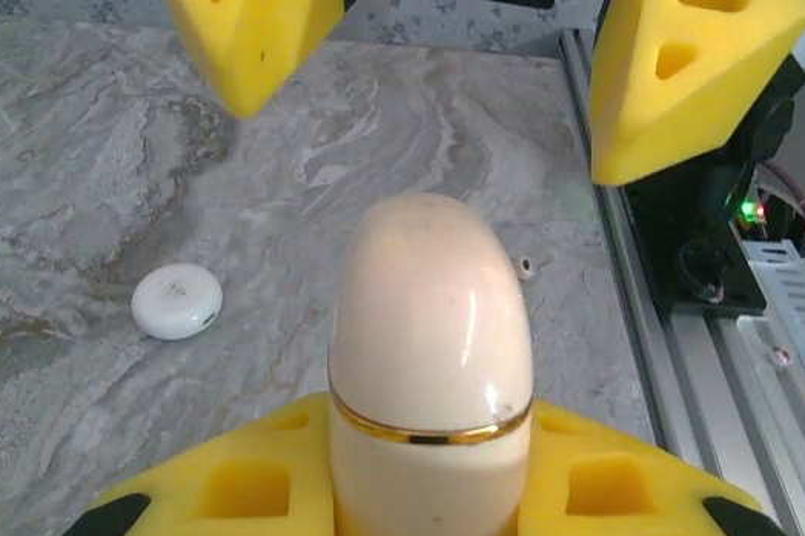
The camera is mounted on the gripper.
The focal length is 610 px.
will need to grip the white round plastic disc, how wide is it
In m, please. Roughly 0.049 m.
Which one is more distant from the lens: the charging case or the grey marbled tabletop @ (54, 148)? The grey marbled tabletop.
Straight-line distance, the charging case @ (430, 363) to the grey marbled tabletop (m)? Roughly 0.506 m.
